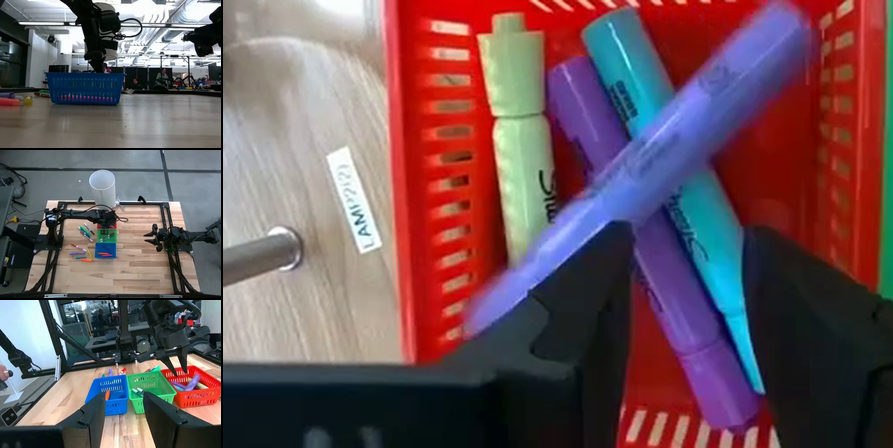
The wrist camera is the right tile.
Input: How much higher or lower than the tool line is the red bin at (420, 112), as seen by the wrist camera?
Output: Looking through the wrist camera, the vertical separation between the gripper's forward line and the red bin at (420, 112) is 0.015 metres up.
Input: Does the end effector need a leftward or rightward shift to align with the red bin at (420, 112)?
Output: The lateral correction needed for the red bin at (420, 112) is to the left.
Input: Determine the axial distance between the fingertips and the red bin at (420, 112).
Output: The along-axis distance from the fingertips to the red bin at (420, 112) works out to 0.046 metres.
